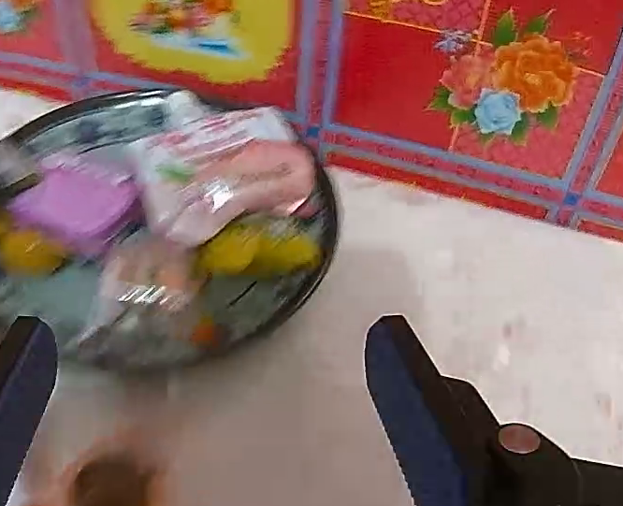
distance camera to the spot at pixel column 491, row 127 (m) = 0.271
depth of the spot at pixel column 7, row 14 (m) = 0.295
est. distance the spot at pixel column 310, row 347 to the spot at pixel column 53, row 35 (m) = 0.238
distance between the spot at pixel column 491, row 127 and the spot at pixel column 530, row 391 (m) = 0.129
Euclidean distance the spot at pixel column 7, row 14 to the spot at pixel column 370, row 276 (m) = 0.266
